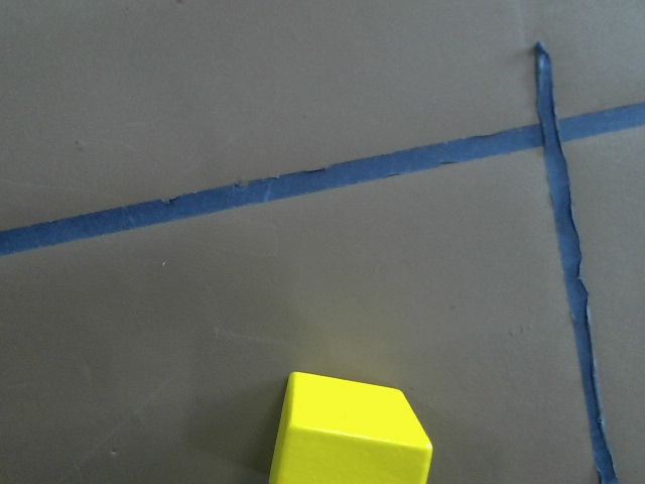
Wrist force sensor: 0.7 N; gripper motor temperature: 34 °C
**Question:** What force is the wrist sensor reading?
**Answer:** 0.7 N

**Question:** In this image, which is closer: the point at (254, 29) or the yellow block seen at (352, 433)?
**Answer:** yellow block seen at (352, 433)

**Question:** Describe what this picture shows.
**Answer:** A bright yellow block sits on a plain grey surface marked with two crossing strips of blue tape.

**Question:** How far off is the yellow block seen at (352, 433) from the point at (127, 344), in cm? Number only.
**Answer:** 10.3

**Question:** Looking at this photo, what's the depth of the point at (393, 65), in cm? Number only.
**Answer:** 19.6

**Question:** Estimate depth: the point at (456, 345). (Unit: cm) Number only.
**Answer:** 20.5

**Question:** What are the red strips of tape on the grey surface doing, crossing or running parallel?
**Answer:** They're crossing, but the tape is blue.

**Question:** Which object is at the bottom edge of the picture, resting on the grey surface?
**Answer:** A yellow block.

